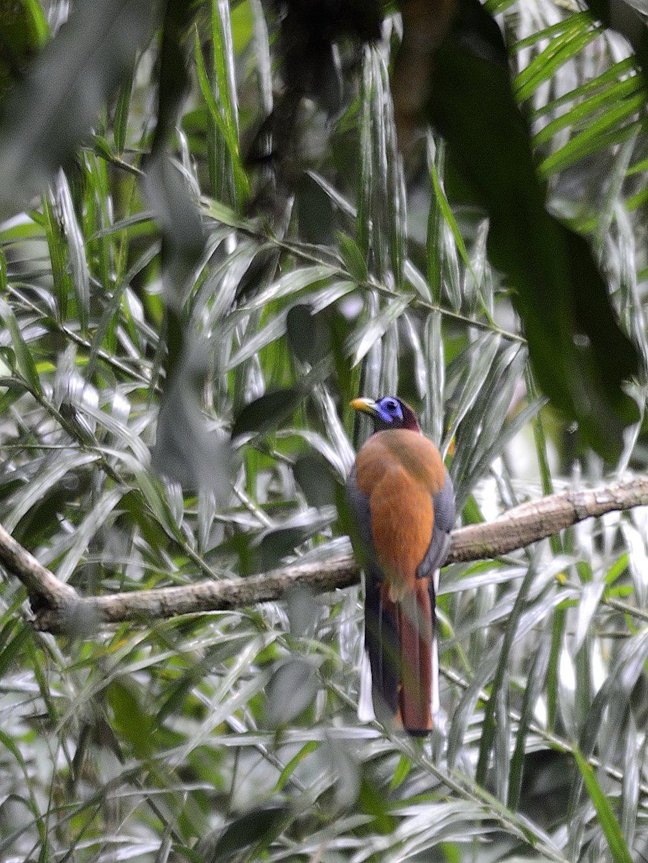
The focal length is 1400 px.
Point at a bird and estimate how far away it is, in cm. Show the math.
Location: (400, 561)
Opposite edges: (395, 398), (408, 732)
Apparent span = sqrt((408 - 395)^2 + (732 - 398)^2) = 334 px
Physical span: about 27.0 cm
Depth = focal length * physical span / apparent span = 1400 * 27.0 / 334 = 113.2 cm
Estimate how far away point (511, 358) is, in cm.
111.6
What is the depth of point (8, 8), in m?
0.56
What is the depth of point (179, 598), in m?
0.96
